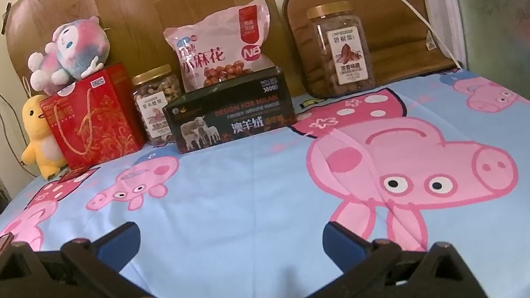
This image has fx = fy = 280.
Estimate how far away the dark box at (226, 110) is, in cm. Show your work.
True size: about 19.4 cm
Endpoints: (170, 127), (289, 93)
Apparent size = sqrt((289 - 170)^2 + (127 - 93)^2) = 124 px
Distance = focal length * true size / apparent size = 280 * 19.4 / 124 = 43.8 cm
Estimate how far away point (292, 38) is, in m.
0.576
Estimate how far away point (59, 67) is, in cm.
52.0
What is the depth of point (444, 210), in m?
0.172
